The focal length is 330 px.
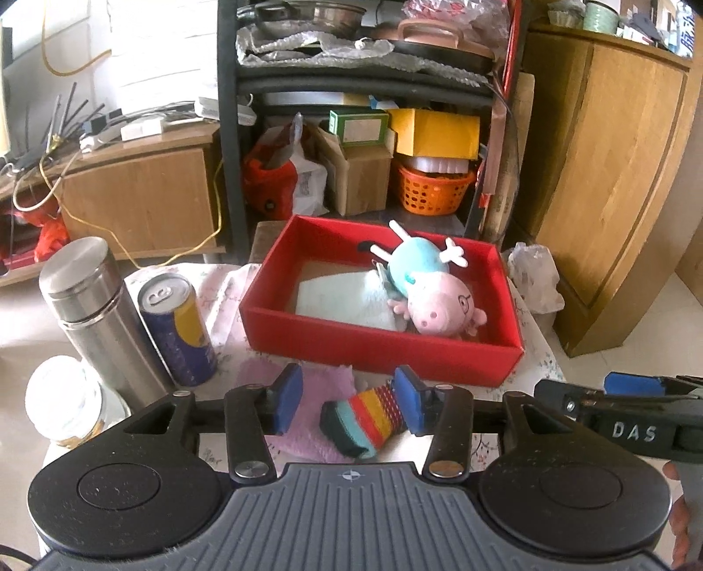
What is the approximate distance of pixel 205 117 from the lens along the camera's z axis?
1.896 ft

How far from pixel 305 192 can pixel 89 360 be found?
62.1cm

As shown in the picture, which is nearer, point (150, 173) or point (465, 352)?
point (465, 352)

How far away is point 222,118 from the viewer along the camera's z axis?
504 millimetres

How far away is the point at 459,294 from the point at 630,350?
0.838 meters

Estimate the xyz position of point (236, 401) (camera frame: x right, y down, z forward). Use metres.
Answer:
(-0.033, 0.031, 0.089)

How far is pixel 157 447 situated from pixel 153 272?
437 millimetres

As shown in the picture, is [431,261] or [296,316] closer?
[296,316]

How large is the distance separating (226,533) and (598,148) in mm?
848

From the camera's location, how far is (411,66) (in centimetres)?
48.3

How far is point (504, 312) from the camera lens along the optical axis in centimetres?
34.0

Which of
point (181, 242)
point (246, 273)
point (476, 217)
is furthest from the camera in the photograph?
point (476, 217)

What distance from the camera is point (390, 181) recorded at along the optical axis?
0.847 meters

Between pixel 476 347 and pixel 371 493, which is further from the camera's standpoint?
pixel 476 347

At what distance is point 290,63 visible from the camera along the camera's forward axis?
1.482 ft

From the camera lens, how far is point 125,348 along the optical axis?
0.207 meters

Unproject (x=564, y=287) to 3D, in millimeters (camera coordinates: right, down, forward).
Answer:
(540, -22, 704)

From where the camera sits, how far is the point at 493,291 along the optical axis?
1.246ft

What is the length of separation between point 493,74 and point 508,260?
43.3cm

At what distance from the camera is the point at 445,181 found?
2.434 ft

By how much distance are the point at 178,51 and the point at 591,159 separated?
1.076 metres

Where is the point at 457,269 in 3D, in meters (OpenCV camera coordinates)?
(0.147, -0.037, 0.437)

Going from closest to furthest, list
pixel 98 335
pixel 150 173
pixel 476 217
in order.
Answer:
pixel 98 335
pixel 150 173
pixel 476 217
